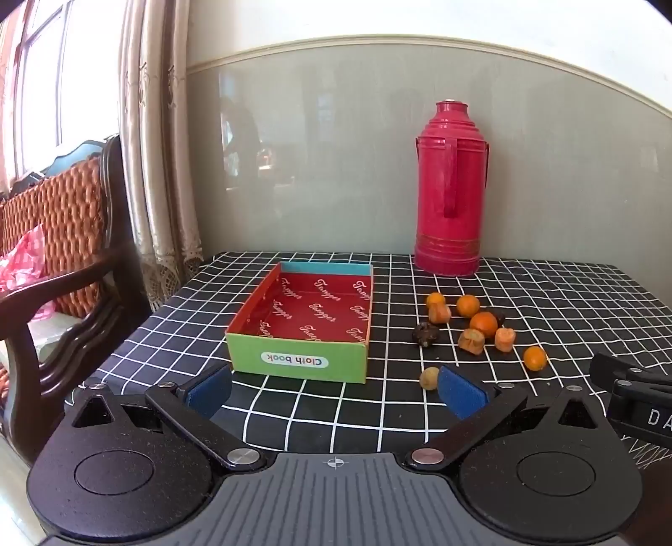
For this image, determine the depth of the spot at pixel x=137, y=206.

640 mm.

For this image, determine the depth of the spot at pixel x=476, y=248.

604 mm.

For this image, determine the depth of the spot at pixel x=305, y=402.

319 mm.

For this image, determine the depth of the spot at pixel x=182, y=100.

600 mm.

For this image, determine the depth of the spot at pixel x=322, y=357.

332 mm.

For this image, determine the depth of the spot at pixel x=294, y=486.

51 mm.

